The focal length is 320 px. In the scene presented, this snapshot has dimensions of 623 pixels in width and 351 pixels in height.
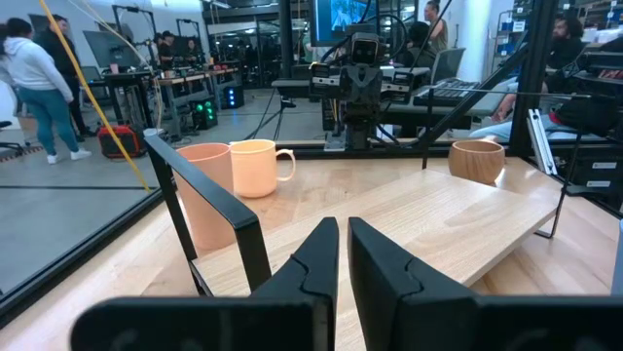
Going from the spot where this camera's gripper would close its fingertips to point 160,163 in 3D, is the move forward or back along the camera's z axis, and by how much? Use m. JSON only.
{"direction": "forward", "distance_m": 0.179}

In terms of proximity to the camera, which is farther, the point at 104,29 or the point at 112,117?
the point at 112,117

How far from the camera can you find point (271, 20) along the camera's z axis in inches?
164.52

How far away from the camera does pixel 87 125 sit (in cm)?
444.6

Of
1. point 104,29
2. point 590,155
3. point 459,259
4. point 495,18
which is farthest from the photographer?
point 104,29

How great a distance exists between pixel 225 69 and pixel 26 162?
9.011 feet

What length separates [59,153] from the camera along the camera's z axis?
404.4 cm

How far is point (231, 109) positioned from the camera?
4776mm

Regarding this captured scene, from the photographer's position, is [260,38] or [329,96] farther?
[260,38]

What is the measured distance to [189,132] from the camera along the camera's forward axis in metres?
4.64

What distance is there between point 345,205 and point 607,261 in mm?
307

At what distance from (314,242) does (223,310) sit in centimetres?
5.0

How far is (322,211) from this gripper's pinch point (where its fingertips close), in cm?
30.9

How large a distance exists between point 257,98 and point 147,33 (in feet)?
5.22

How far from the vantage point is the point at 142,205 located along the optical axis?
0.53m

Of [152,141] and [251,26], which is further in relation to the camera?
[251,26]

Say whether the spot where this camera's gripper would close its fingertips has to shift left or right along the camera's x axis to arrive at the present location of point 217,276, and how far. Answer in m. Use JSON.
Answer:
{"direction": "left", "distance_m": 0.103}

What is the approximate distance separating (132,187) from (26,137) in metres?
2.83

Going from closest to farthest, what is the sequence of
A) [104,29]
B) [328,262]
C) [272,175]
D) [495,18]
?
1. [328,262]
2. [272,175]
3. [495,18]
4. [104,29]

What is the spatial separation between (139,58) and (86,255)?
4132 mm

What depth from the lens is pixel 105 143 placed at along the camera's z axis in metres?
3.93

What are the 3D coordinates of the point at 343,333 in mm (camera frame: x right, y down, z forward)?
(21, 114, 231)

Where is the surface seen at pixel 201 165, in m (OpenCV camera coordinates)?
(-0.134, -0.016, 0.377)

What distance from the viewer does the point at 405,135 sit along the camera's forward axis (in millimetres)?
1004

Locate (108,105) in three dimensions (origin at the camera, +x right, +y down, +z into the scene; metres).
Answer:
(-2.878, -1.017, 4.374)

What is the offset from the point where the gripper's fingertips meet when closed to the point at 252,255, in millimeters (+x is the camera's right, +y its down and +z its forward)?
(-36, 14, 25)

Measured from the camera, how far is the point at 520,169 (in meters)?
0.64
